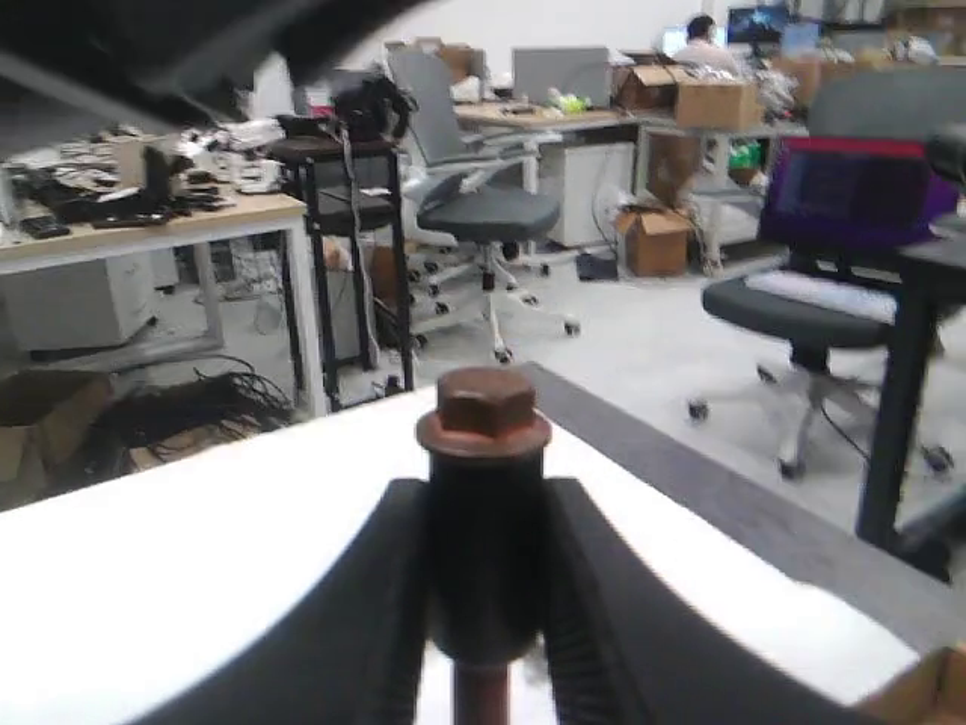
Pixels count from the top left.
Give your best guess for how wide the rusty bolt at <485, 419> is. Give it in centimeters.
1.7 centimeters
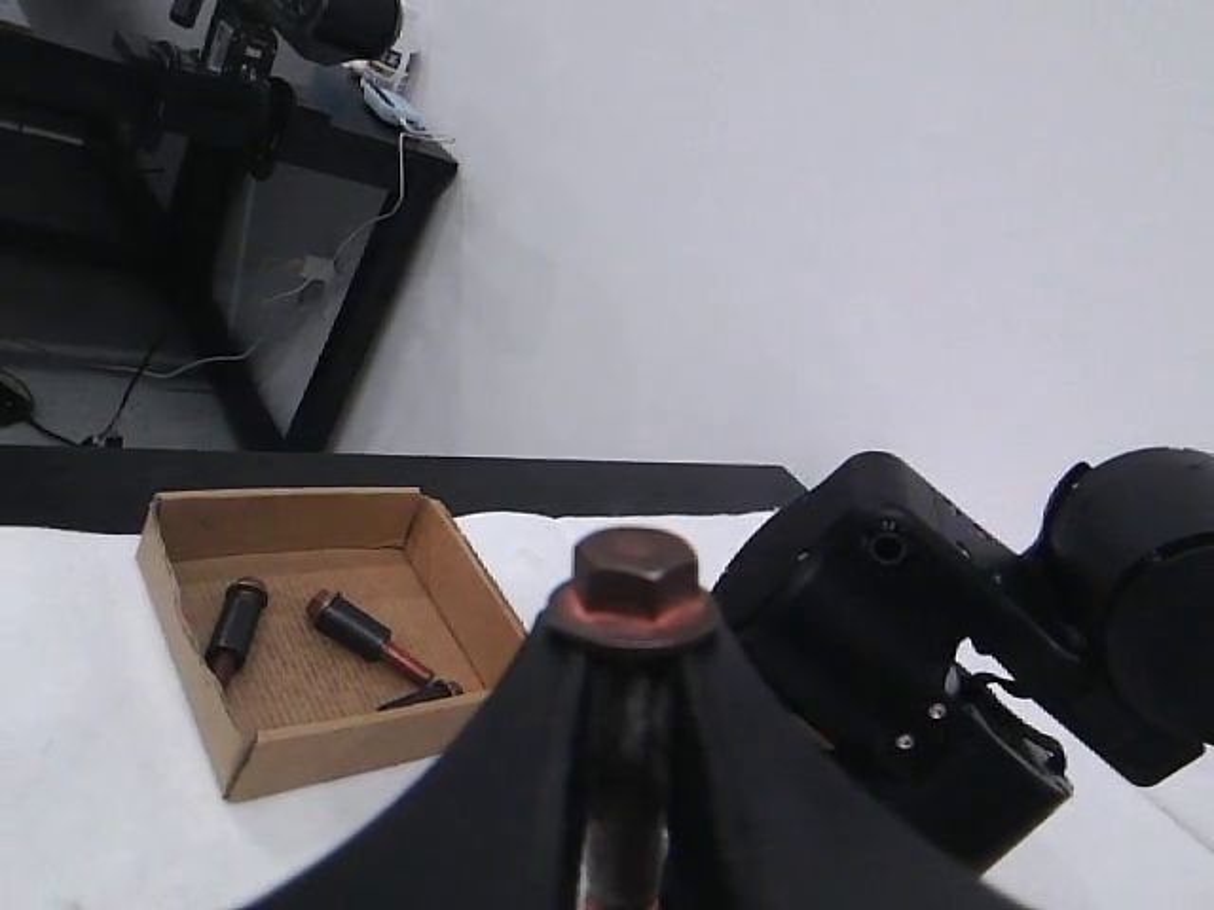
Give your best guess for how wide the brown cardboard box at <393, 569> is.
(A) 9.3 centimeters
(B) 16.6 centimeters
(B)
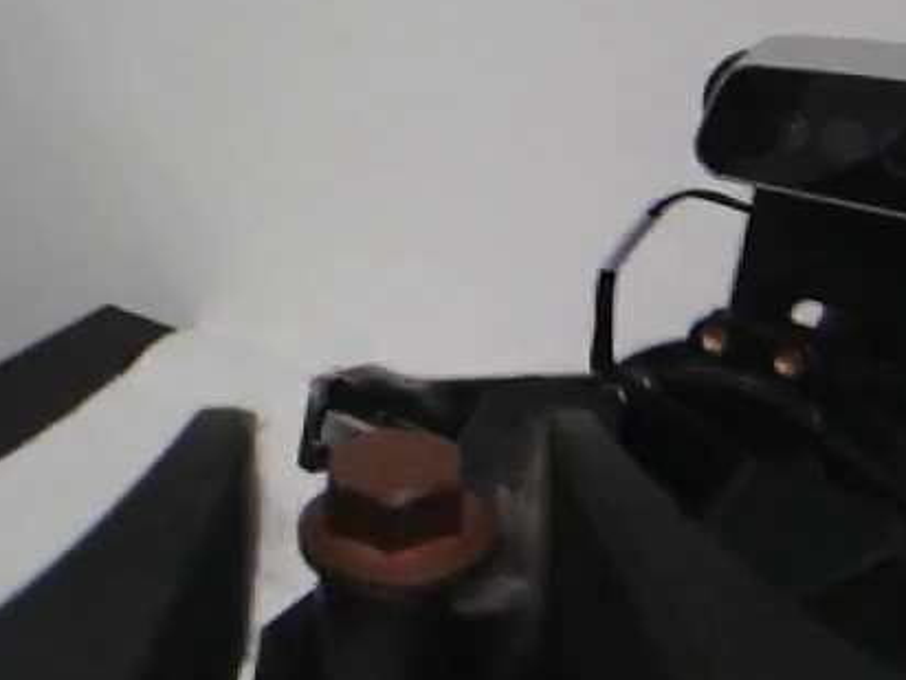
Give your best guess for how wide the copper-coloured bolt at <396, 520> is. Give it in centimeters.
1.7 centimeters
